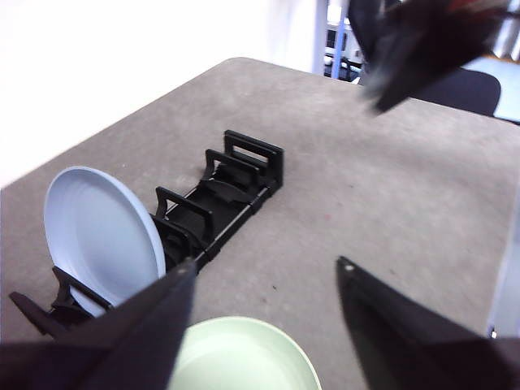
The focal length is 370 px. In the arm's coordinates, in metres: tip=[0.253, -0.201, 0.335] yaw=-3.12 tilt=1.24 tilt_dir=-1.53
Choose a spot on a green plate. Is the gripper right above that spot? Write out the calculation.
Green plate: at (244, 357)
Where the gripper would land: below the image
Offset right in the image ≈ -0.040 m
Offset up in the image ≈ 0.135 m
Image right, in the arm's axes = (cos(yaw), sin(yaw)) = (cos(-3.12), sin(-3.12)) = (-1.000, -0.022)
Image up, in the arm's axes = (-sin(yaw), cos(yaw)) = (0.022, -1.000)
Move = offset right × image right + offset up × image up = -0.040 × (-1.000, -0.022) + 0.135 × (0.022, -1.000) = (0.043, -0.134) m
Goal = tip + move = (0.253, -0.201) + (0.043, -0.134) = (0.296, -0.335) m
Length of the move = √(0.043² + (-0.134)²) = 0.141 m
Lined up (within 0.02 m)? 0.141 ≥ 0.02, so no
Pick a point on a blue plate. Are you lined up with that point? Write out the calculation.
Blue plate: at (101, 236)
Where the gripper would land: below the image
Offset right in the image ≈ -0.210 m
Offset up in the image ≈ 0.241 m
Image right, in the arm's axes = (cos(yaw), sin(yaw)) = (cos(-3.12), sin(-3.12)) = (-1.000, -0.022)
Image up, in the arm's axes = (-sin(yaw), cos(yaw)) = (0.022, -1.000)
Move = offset right × image right + offset up × image up = -0.210 × (-1.000, -0.022) + 0.241 × (0.022, -1.000) = (0.215, -0.236) m
Goal = tip + move = (0.253, -0.201) + (0.215, -0.236) = (0.468, -0.437) m
Length of the move = √(0.215² + (-0.236)²) = 0.319 m
Lined up (within 0.02 m)? 0.319 ≥ 0.02, so no
